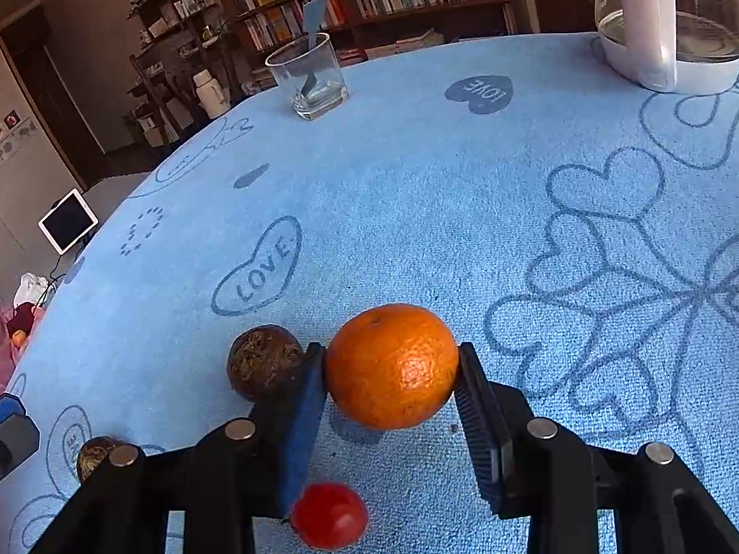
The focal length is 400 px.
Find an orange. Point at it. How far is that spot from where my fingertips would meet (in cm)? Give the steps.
Where the fingertips would meet: pixel (390, 364), depth ≈ 12.9 cm
Orange: pixel (392, 365), depth ≈ 10.0 cm
Ahead = object depth - fingertip depth = 10.0 - 12.9 = -2.9 cm
Right of the fingertips ≈ 0.0 cm
Down from the fingertips ≈ -0.8 cm
Straight-line distance = sqrt(ahead^2 + right^2 + down^2) = sqrt((-2.9)^2 + 0.0^2 + (-0.8)^2) = 3.0 cm
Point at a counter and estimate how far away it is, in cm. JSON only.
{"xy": [457, 193], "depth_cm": 24.0}
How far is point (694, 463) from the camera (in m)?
0.097
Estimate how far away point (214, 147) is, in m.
0.434
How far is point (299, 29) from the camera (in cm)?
196.4
